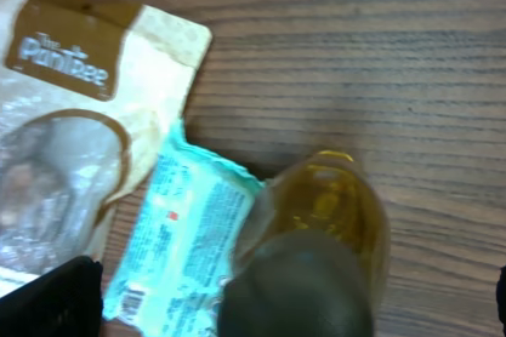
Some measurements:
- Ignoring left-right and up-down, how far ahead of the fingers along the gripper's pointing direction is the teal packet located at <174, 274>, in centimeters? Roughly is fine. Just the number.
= 10
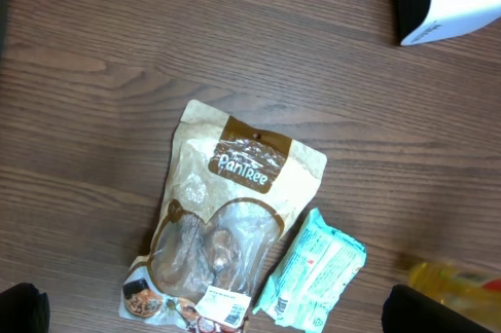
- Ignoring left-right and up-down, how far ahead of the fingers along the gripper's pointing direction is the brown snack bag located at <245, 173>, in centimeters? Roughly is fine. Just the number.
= 24
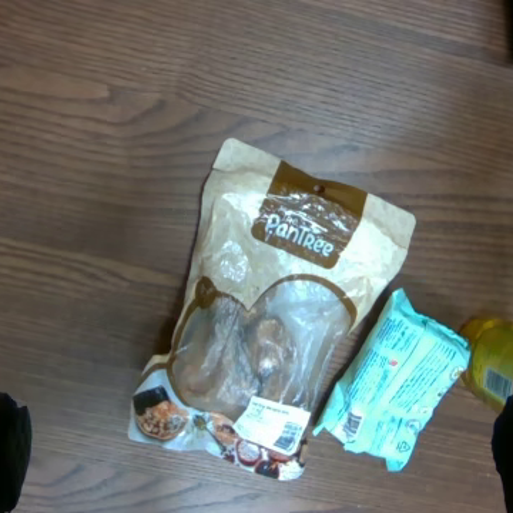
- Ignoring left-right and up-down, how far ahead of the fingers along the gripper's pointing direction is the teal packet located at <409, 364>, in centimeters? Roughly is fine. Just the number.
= 20
